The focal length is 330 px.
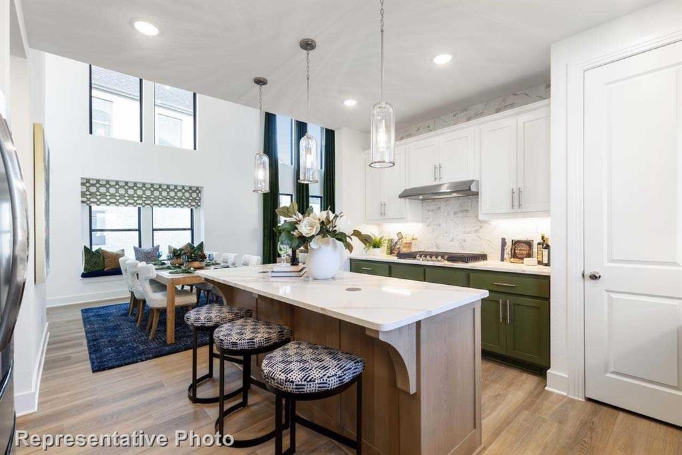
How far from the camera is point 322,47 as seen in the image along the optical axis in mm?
2566

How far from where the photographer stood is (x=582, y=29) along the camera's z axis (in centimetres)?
230

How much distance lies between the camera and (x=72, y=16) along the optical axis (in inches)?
85.3

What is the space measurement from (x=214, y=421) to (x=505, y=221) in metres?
3.19

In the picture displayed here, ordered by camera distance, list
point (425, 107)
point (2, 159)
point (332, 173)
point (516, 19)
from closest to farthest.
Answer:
point (2, 159), point (516, 19), point (425, 107), point (332, 173)

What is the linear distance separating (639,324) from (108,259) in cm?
696

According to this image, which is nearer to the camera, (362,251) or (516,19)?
(516,19)

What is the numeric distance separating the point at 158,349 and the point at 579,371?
371 cm

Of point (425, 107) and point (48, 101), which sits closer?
point (425, 107)

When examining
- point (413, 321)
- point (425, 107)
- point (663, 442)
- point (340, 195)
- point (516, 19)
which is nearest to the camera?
point (413, 321)

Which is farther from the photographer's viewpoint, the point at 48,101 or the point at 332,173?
the point at 332,173

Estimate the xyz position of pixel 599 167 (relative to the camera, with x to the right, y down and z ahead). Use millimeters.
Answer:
(1797, -419, 2258)

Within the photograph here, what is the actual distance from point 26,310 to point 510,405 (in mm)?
3374

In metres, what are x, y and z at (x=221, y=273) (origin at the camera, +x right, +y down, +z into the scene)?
(-0.91, 0.35, 2.48)

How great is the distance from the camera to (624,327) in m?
2.15

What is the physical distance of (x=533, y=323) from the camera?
8.91ft

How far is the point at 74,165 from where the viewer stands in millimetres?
5273

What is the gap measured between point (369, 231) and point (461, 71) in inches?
94.4

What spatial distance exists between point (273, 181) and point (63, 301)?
4191mm

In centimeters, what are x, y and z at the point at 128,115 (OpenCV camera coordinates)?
(-390, -205, 597)

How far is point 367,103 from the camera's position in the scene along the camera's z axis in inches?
145

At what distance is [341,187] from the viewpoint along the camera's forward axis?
450cm

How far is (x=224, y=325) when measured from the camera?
2.00m
